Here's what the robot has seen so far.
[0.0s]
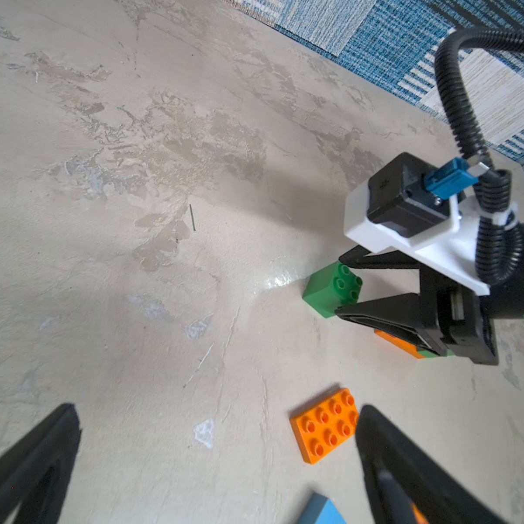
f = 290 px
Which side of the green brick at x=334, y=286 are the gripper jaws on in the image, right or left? Left
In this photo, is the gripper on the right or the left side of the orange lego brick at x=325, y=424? Left
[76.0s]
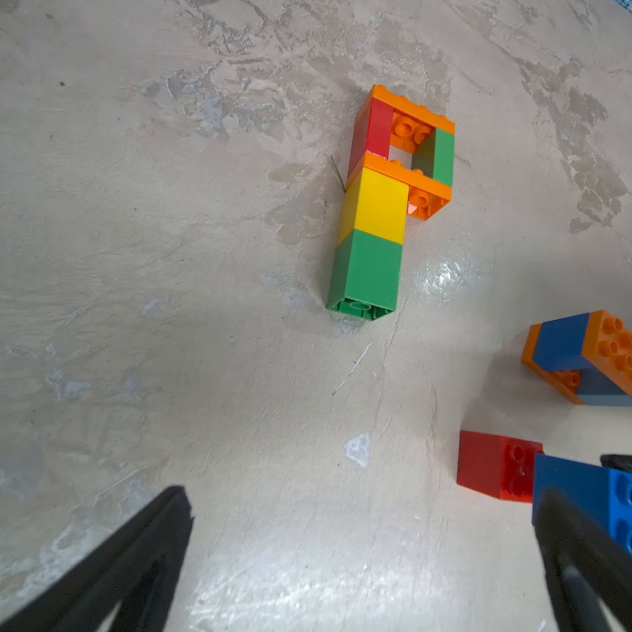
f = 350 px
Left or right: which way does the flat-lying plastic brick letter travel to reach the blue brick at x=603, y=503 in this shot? Right
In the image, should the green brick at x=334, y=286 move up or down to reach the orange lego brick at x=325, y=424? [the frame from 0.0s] Down
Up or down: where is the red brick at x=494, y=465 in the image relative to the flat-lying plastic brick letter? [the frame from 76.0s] Down
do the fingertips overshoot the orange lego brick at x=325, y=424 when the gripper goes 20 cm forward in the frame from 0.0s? Yes
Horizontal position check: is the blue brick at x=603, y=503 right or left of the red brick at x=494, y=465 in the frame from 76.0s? Right
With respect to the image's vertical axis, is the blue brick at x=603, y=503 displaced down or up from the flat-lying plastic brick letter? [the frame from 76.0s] Down
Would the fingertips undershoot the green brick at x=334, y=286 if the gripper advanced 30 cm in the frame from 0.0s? No
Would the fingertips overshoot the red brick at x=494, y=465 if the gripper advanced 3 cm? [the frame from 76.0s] No
